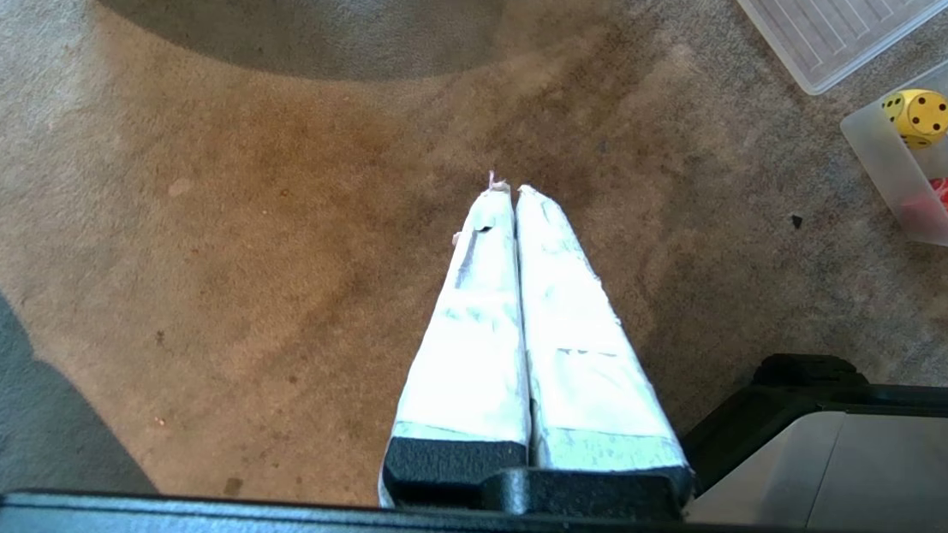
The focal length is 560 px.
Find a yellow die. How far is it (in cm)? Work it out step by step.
Location: (917, 108)
Edge pixels: (908, 90), (935, 143)
Size in pixels = sqrt((935 - 908)^2 + (143 - 90)^2) = 59 px
True size ≈ 6.3 cm
Depth = focal length * true size / size in pixels = 560 * 6.3 / 59 = 59.8 cm
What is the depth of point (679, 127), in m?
0.636
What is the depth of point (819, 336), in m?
0.624
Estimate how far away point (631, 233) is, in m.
0.633
